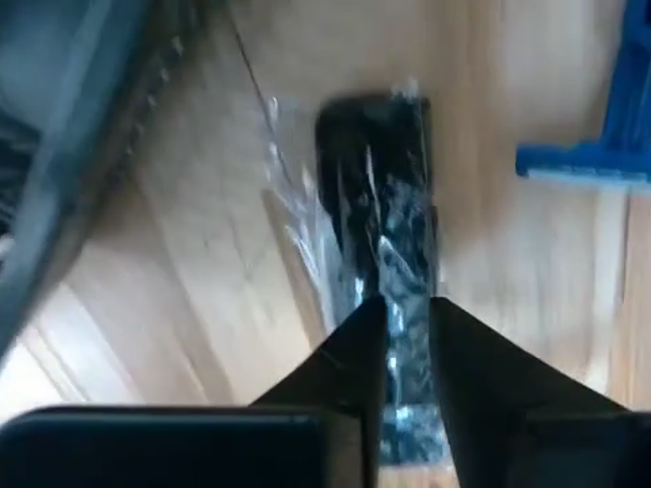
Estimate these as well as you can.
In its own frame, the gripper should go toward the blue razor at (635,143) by 4.4 cm right and 4.5 cm up.
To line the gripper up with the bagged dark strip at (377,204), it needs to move 0.8 cm left.
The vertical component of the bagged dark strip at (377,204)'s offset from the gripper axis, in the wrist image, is 3.0 cm up.
